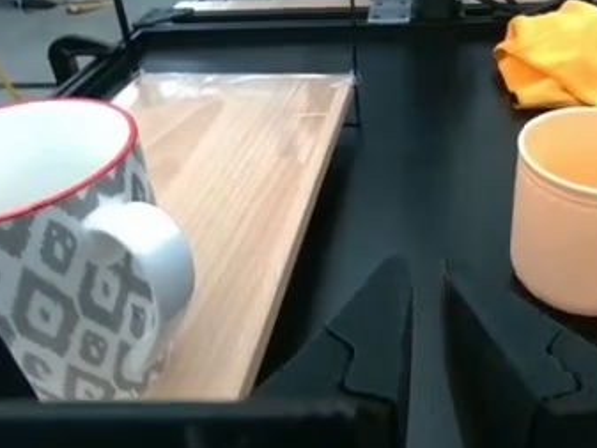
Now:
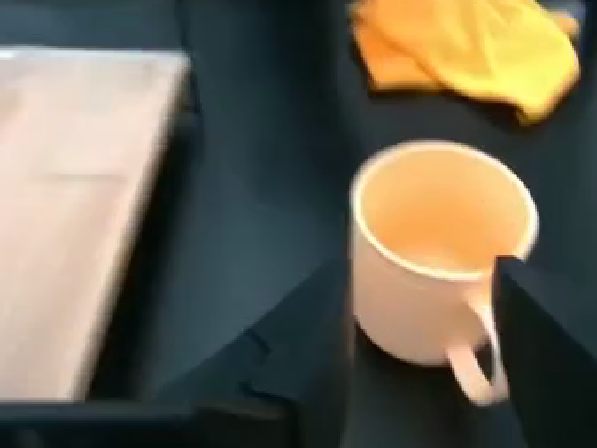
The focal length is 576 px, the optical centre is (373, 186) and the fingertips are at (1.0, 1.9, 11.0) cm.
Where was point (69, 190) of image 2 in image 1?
[264, 164]
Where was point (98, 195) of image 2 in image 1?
[286, 169]
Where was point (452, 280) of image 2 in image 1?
out of view
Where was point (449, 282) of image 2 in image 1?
out of view
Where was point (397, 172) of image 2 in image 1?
[555, 126]
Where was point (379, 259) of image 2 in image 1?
[543, 187]
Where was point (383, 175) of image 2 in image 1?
[541, 127]
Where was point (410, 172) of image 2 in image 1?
[568, 126]
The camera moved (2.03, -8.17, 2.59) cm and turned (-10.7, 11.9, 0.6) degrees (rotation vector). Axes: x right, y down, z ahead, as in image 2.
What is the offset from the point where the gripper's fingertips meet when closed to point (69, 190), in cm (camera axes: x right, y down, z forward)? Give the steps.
Match in image 1: (264, 164)
Lens distortion: small
Corrected for the turn = (264, 164) rotated by (10.7, -11.9, -0.6) degrees = (127, 51)
Shift in y = 51 - 190 = -139 px
Pixels from centre = 51 - 186 = -135 px
Depth = (focal length * move down - pixels from centre * move ahead) / shift = (576 * (-8.17) - (-135) * 2.59) / (-139) = (-4705.92 - (-349.65)) / (-139) = -4356.27 / (-139) = 31.3 cm
Right of the camera = (x - centre x) * depth / focal length = (69 - 373) * 31.3 / 576 = -16.5 cm
Down from the camera = (y - centre y) * depth / focal length = (190 - 186) * 31.3 / 576 = 0.2 cm
From the fingertips = (right, down, depth) - fingertips = (-16.5, 0.2, 31.3) - (1.0, 1.9, 11.0) = (-17.5, -1.7, 20.3) cm
Would closing now pinch that exact spot? no
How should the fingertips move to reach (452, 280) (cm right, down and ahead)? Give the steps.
Match in image 1: out of view, so can't triangulate
Depth ~ 24.1 cm
Right of the camera = (x - centre x) * depth / focal length = (452 - 373) * 24.1 / 576 = 3.3 cm
Down from the camera = (y - centre y) * depth / focal length = (280 - 186) * 24.1 / 576 = 3.9 cm
From the fingertips = (right, down, depth) - fingertips = (3.3, 3.9, 24.1) - (1.0, 1.9, 11.0) = (2.3, 2.0, 13.1) cm
Would closing now pinch that exact spot? no
